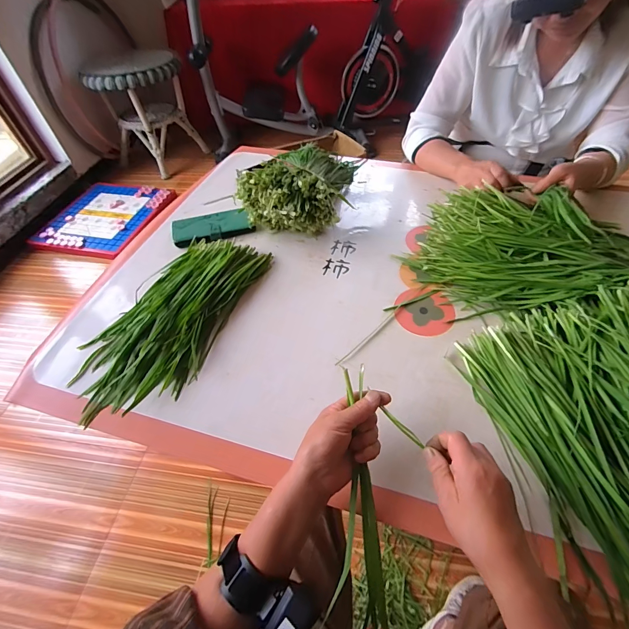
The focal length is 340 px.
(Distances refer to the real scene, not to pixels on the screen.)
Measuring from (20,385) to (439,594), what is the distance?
1.026 m

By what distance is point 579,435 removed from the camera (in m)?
0.385

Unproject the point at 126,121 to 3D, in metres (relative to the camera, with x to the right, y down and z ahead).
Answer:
(-1.173, -1.206, 2.149)

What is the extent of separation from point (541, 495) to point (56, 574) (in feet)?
3.980

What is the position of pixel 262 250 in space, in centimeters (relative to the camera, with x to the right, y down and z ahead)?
(-9.7, -12.1, 64.8)

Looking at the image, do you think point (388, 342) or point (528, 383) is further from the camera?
point (388, 342)

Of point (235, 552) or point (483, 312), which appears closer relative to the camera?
point (235, 552)

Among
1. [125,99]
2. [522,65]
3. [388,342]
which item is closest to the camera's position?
[388,342]

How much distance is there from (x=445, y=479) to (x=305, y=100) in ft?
8.137

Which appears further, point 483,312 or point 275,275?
point 275,275

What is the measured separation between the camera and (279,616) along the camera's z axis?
31.4cm

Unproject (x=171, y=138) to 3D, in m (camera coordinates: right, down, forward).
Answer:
(-0.919, -1.134, 2.214)

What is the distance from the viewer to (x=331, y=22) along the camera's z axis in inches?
76.32

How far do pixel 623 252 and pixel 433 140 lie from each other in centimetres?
44.9

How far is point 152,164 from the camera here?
224.5cm

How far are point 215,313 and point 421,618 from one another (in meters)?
0.905

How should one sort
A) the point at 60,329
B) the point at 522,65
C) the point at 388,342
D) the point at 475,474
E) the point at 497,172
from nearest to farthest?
the point at 475,474
the point at 388,342
the point at 60,329
the point at 497,172
the point at 522,65

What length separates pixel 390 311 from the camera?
0.551 m

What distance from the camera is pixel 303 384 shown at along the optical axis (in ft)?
1.588

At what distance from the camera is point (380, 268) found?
61.9cm

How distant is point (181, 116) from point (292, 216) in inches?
82.21

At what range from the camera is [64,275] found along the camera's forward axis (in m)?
1.687

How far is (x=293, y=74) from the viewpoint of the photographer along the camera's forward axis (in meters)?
2.137
